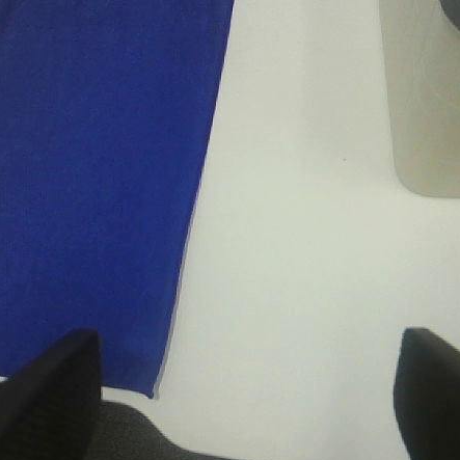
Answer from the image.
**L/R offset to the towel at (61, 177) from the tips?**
16.8 cm to the left

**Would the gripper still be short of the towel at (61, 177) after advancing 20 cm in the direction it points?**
yep

